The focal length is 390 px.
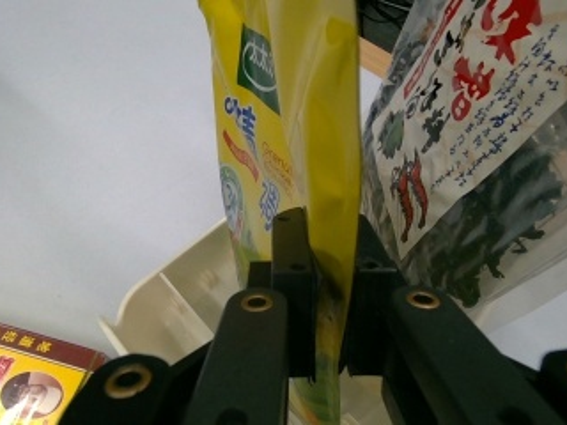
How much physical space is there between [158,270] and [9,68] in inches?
12.29

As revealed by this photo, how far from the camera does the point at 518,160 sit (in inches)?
5.11

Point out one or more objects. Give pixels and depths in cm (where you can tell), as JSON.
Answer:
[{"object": "yellow pouch", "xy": [282, 114]}, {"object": "bin", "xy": [176, 300], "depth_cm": 23.0}, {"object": "clear bag", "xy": [484, 151]}]

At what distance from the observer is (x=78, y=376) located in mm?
214

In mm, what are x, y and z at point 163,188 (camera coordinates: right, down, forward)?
(-98, -20, 317)

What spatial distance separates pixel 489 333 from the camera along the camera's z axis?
0.272m

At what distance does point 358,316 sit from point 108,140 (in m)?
0.323

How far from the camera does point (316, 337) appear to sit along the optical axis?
88 millimetres

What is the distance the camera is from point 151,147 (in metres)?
0.340

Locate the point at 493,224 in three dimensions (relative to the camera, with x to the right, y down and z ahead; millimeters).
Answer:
(75, 4, 137)

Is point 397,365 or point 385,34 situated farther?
point 385,34

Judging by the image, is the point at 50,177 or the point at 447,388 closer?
the point at 447,388

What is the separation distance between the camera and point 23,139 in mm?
333

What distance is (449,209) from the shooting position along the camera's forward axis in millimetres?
159

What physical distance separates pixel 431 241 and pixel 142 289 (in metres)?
0.153

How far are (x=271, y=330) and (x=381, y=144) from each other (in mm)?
184

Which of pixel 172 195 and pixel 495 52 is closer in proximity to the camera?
pixel 495 52

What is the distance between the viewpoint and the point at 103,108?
0.362m
